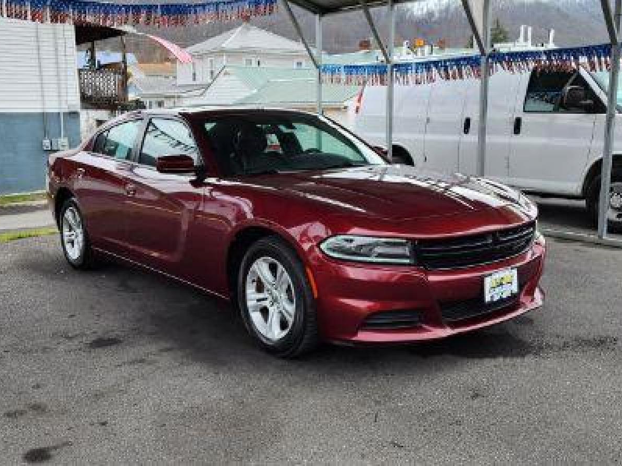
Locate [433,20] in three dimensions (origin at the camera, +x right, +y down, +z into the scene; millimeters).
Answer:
(2263, -3936, 12949)

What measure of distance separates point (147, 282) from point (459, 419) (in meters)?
3.40

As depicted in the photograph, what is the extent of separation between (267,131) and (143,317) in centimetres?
161

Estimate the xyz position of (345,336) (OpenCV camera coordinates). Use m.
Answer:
(0.18, 0.55, 3.70)

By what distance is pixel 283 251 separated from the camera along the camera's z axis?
12.7 ft

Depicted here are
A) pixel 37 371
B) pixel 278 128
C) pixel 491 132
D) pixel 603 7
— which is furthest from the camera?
pixel 491 132

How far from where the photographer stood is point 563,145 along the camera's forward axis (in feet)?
26.5

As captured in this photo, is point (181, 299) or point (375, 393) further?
point (181, 299)

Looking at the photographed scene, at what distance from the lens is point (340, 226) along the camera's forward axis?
3670 mm

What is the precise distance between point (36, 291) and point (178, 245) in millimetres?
1714

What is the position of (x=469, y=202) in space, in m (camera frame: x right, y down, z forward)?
(0.92, -0.18, 4.07)

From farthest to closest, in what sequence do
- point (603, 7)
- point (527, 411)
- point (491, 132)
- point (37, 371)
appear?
point (491, 132) > point (603, 7) > point (37, 371) > point (527, 411)

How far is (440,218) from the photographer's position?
12.3 ft

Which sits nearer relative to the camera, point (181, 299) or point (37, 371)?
point (37, 371)

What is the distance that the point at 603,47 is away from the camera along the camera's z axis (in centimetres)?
701

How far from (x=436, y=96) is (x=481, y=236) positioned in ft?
19.5

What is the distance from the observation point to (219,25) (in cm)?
5996

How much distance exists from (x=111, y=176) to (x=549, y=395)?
3673mm

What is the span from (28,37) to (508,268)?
61.1 feet

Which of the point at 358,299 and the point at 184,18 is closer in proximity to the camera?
the point at 358,299

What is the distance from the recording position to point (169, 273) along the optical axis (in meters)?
4.95

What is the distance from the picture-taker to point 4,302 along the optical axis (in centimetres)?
544

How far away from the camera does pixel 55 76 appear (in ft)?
65.4
